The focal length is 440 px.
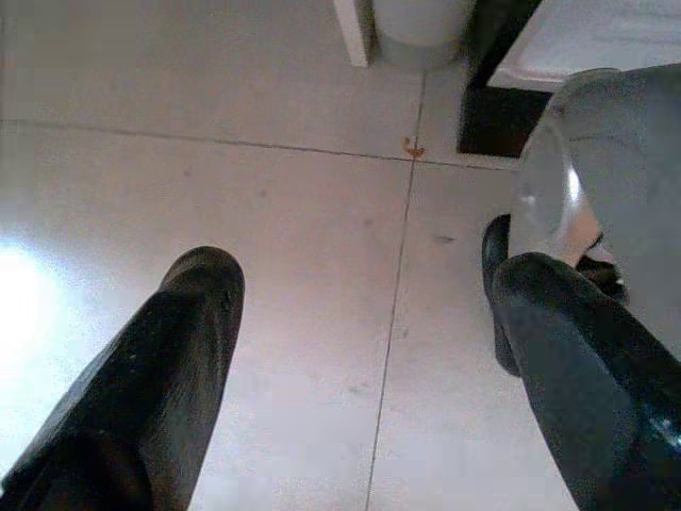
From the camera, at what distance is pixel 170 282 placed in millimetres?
83

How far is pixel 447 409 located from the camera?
547mm

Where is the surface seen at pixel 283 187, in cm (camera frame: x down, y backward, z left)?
(-8.4, -56.1, 7.9)

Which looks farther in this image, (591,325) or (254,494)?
(254,494)

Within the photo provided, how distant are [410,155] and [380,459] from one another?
1.277 feet

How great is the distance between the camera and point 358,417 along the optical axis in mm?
561

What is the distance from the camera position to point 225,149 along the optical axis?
565 millimetres

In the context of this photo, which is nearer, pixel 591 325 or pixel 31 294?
pixel 591 325

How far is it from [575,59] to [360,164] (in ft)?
0.834

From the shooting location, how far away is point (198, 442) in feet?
0.242

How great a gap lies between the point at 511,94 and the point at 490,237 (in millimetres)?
164

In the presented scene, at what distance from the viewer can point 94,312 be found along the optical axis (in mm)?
598

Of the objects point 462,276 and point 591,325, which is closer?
point 591,325

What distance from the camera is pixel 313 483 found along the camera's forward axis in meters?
0.570

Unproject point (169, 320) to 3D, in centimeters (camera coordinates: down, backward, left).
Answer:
(1.1, -6.9, 2.8)

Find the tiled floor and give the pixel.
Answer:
(265,212)

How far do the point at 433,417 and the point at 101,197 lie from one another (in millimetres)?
527

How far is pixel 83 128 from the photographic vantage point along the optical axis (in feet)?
1.910
